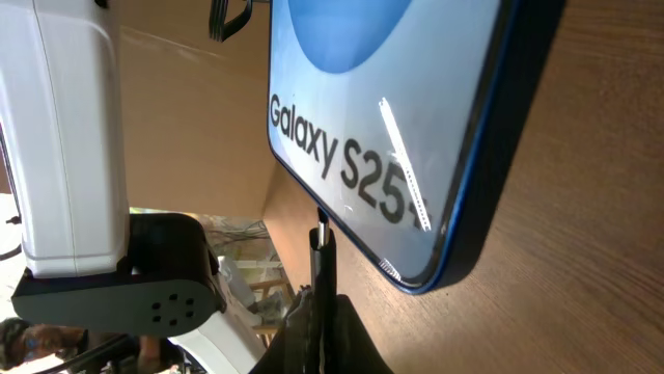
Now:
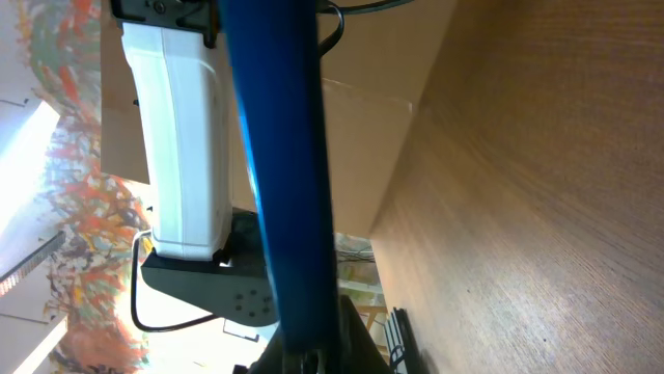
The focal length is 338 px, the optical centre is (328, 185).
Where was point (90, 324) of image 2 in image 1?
out of view
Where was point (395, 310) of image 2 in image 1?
[302, 287]
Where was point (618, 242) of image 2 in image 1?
[498, 204]
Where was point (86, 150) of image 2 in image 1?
out of view
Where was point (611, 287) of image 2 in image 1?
[495, 241]
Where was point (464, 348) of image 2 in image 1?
[375, 312]
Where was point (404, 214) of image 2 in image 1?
[298, 192]
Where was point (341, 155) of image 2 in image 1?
[225, 135]
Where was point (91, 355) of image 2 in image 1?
out of view
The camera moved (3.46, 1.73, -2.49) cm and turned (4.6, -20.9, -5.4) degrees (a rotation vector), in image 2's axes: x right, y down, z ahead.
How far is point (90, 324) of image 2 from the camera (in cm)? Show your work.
Match in image 1: out of view, so can't triangulate
Depth by eye ≈ 238.2 cm
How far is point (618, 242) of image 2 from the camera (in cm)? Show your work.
Match in image 1: (498, 204)
Lens distortion: small
Without the rotation = (498, 204) rotated by (-4.6, 20.9, 5.4) degrees = (696, 271)
Parallax in x = 696 - 618 = 78 px
Pixels from centre = 696 - 328 = 368 px
Depth = (focal length * move right - pixels from centre * move ahead) / parallax = (338 * 3.46 - 368 * (-2.49)) / 78 = (1169.48 - (-916.32)) / 78 = 2085.8 / 78 = 26.7 cm
